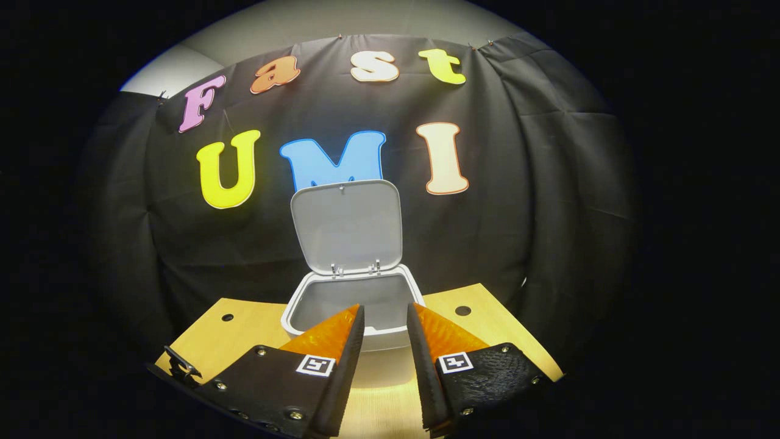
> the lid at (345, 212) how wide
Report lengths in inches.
~8in
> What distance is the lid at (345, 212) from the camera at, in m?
~0.33m
